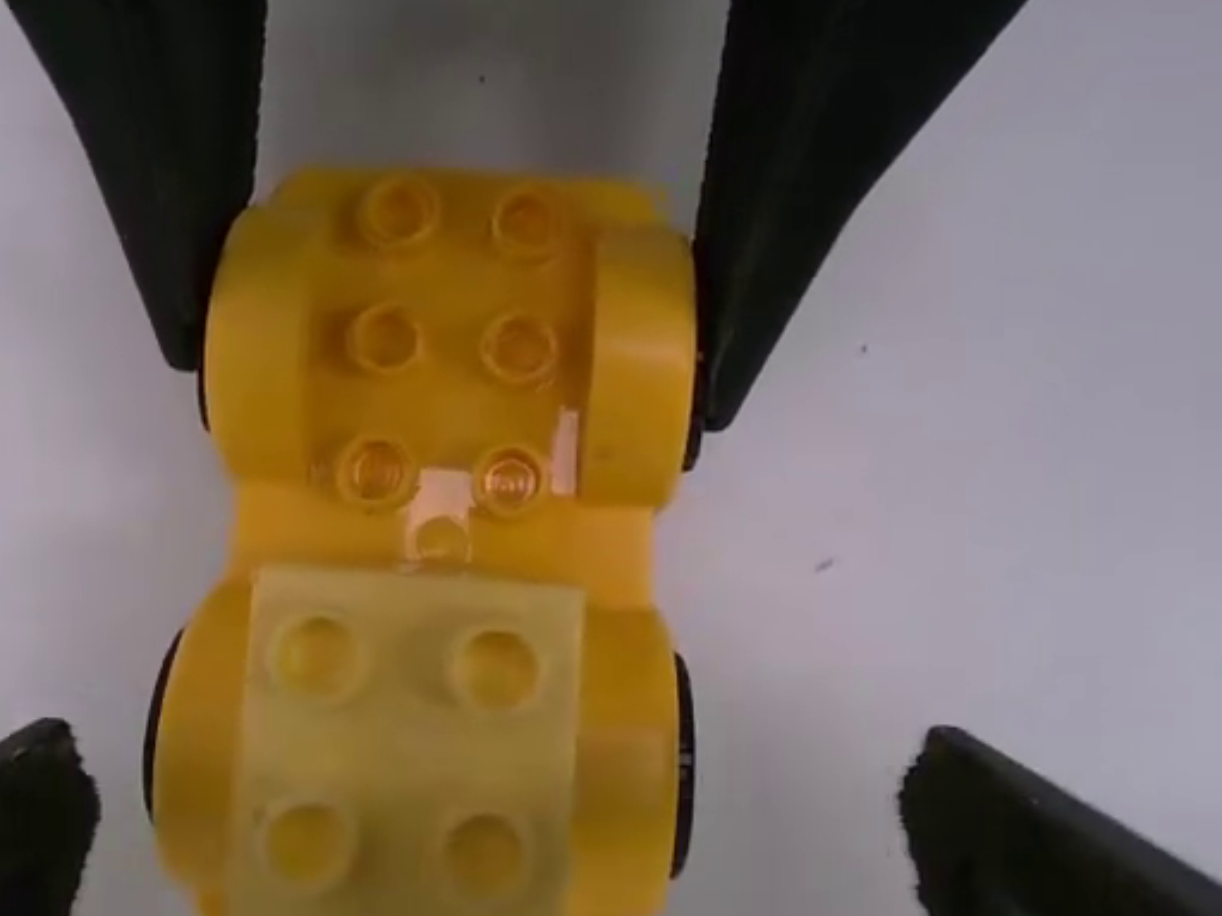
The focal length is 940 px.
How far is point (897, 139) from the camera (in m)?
0.084
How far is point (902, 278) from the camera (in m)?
0.136
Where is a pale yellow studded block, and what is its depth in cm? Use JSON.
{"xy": [412, 699], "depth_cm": 9.0}
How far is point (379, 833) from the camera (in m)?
0.088
